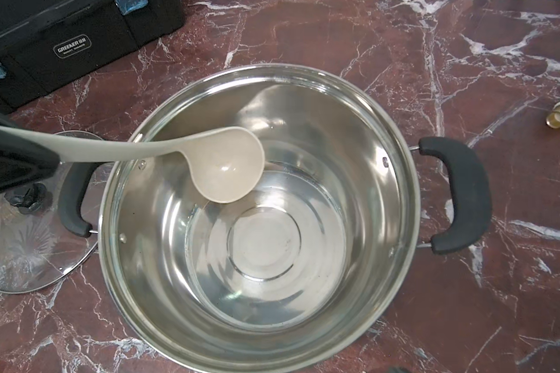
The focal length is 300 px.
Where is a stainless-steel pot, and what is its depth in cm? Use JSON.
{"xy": [249, 285], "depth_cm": 33.1}
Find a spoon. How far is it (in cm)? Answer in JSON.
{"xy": [225, 153], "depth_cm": 33.2}
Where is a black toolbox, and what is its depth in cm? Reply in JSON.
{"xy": [38, 18], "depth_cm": 44.1}
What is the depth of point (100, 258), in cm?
24.2
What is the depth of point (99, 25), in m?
0.480
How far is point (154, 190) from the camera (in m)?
0.317
